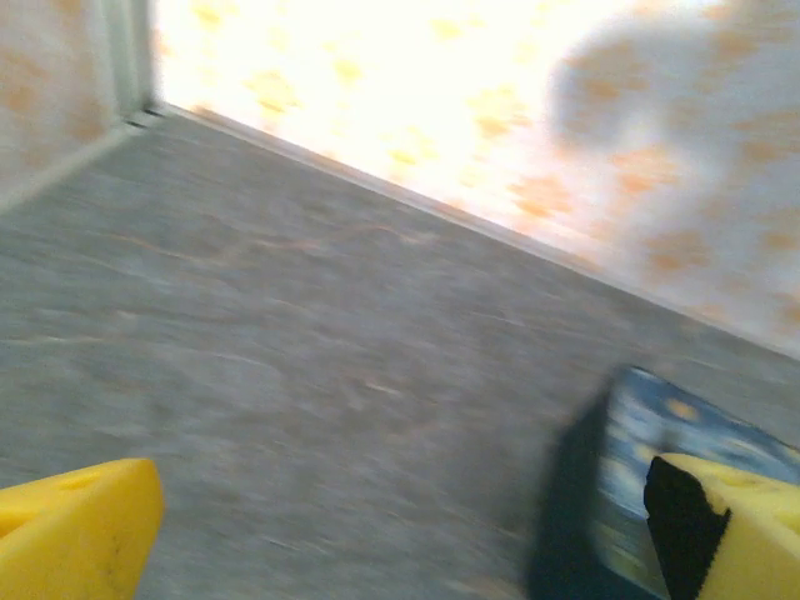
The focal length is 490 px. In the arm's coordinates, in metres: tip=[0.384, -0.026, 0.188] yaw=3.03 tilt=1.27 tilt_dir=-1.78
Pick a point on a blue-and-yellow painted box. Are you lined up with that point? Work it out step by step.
Blue-and-yellow painted box: pixel (626, 485)
Spot straight below the gripper: below the picture
Error right in the picture ≈ 0.140 m
Error up in the picture ≈ 0.063 m
Picture right, in the arm's axes = (cos(yaw), sin(yaw)) = (cos(3.03), sin(3.03)) = (-0.994, 0.111)
Picture up, in the arm's axes = (-sin(yaw), cos(yaw)) = (-0.111, -0.994)
Move = error right × picture right + error up × picture up = 0.140 × (-0.994, 0.111) + 0.063 × (-0.111, -0.994) = (-0.146, -0.047) m
Goal = tip + move = (0.384, -0.026) + (-0.146, -0.047) = (0.238, -0.073) m
Distance to move = √((-0.146)² + (-0.047)²) = 0.153 m
Lined up (within 0.02 m)? 0.153 ≥ 0.02, so no
